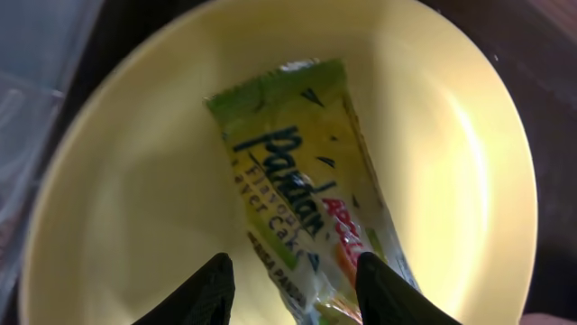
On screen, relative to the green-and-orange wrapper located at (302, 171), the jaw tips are lower.
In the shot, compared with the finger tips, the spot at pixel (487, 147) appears higher.
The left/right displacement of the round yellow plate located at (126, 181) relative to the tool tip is 5 centimeters left.
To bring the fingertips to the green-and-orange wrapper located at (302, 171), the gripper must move 0 centimeters right, 3 centimeters up and 1 centimeter forward.
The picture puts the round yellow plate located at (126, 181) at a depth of 8 centimeters.
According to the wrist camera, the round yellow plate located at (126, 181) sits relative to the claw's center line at 3 centimeters up.
